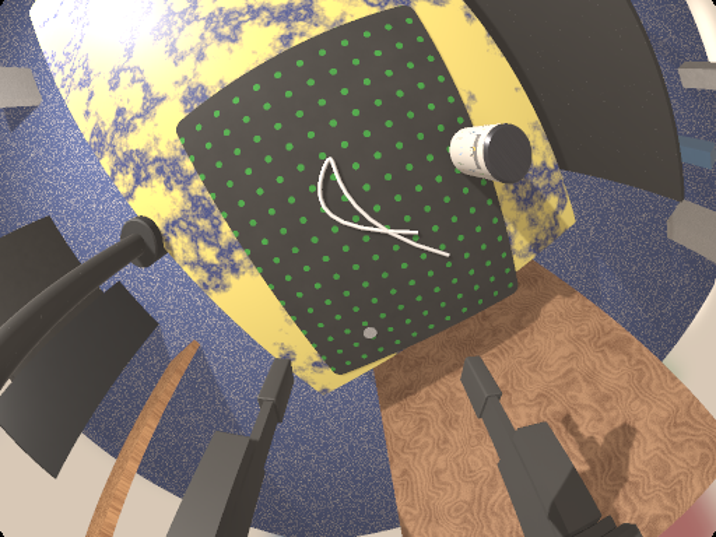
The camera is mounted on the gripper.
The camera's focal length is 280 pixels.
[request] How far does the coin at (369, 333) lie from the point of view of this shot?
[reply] 0.485 meters
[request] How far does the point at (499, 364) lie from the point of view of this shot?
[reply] 0.619 meters
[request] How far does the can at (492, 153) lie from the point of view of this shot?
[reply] 0.268 meters
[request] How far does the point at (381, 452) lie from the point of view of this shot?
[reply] 1.818 meters
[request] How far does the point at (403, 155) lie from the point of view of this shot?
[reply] 0.369 meters
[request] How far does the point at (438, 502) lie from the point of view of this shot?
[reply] 0.427 meters
